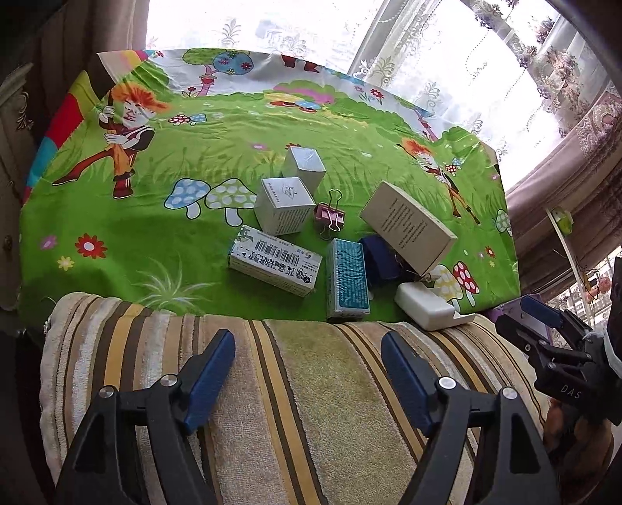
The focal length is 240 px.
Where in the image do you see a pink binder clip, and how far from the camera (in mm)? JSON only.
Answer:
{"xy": [329, 216], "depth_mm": 237}

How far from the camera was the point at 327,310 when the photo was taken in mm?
205

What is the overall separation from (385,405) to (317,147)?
1.125 feet

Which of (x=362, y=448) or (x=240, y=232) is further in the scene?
(x=240, y=232)

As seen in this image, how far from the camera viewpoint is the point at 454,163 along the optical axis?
478mm

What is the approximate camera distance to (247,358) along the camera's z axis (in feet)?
0.41

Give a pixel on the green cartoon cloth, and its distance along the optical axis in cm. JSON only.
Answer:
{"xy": [163, 218], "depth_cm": 20.0}

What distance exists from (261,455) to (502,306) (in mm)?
403

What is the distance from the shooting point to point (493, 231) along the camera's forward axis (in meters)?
0.40

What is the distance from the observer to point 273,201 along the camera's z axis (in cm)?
19.4

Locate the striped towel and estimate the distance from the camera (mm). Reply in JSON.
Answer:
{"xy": [311, 389], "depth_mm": 118}

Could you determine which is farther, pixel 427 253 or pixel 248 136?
pixel 248 136

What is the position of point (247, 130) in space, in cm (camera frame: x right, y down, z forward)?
(-8.9, -20.8, 30.9)

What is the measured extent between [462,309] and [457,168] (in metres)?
0.40

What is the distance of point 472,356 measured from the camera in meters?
0.16

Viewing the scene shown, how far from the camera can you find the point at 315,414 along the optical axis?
4.14 inches

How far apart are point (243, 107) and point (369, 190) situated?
0.27 metres

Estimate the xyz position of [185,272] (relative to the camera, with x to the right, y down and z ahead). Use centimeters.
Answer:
(-10.3, 0.3, 18.6)

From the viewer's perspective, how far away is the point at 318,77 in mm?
464

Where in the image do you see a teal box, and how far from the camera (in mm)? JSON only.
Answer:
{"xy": [346, 280], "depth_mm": 200}

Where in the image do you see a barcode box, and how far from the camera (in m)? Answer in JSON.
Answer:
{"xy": [274, 266], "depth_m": 0.187}
